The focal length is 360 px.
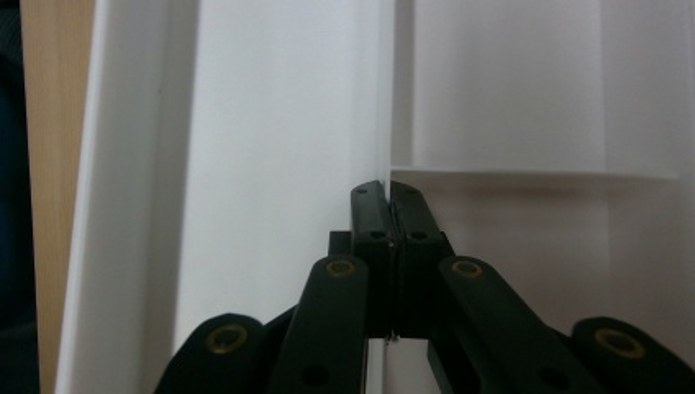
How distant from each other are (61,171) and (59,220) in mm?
37

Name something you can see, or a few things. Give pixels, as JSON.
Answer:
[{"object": "thin upright divider", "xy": [389, 99]}]

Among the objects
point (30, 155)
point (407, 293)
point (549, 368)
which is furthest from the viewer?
point (30, 155)

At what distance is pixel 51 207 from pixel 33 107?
2.98 inches

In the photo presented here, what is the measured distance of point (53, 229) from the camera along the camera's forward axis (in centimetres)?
26.5

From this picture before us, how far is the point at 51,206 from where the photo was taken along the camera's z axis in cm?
26.5

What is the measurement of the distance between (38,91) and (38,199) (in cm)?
8.1

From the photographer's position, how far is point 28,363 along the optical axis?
30.2 cm

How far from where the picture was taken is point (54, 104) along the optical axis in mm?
264

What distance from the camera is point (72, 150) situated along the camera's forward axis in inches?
10.41

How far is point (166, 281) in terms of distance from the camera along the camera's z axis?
17.2 centimetres

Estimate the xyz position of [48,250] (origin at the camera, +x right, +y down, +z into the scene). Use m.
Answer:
(-0.224, 0.040, 0.265)

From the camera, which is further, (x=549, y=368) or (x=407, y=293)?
(x=407, y=293)

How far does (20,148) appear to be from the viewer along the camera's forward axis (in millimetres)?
279

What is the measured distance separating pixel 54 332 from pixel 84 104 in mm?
173

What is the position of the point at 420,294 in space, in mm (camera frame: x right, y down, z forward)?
(16, 21, 78)

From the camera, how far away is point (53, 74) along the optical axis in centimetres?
26.3
